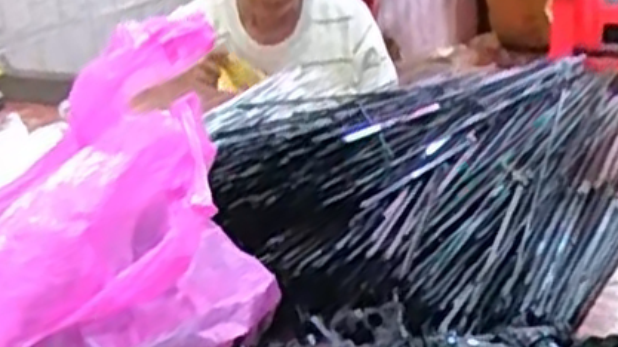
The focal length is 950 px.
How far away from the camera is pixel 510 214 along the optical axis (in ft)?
2.34

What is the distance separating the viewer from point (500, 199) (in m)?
0.73

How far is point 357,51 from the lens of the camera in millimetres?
1677

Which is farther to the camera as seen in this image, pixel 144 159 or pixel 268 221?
pixel 268 221

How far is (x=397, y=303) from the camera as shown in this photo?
0.60 m

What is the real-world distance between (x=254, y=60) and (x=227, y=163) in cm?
94.4

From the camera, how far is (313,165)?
0.68 meters

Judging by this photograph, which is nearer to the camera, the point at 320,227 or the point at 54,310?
the point at 54,310

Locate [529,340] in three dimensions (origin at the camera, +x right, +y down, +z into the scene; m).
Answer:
(0.119, 0.091, 0.530)

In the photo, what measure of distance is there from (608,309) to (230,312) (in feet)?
0.91

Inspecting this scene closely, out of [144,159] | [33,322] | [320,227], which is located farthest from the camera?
[320,227]

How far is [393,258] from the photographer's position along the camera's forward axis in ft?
2.02

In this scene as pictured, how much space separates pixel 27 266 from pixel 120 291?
49mm

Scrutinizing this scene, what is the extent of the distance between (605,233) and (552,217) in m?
0.04

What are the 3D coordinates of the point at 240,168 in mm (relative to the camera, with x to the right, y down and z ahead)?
(-50, -4, 701)

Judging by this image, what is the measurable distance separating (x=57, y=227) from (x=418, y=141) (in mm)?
366

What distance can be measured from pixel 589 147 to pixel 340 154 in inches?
11.75

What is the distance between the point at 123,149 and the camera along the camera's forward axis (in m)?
0.50

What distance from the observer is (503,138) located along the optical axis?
2.751 feet

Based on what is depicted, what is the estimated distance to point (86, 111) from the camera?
51.3cm

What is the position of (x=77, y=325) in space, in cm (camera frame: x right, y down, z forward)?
(-11.6, 7.6, 46.6)

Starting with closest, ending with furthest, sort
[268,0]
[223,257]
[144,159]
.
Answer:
[144,159]
[223,257]
[268,0]

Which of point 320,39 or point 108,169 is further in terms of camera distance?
point 320,39
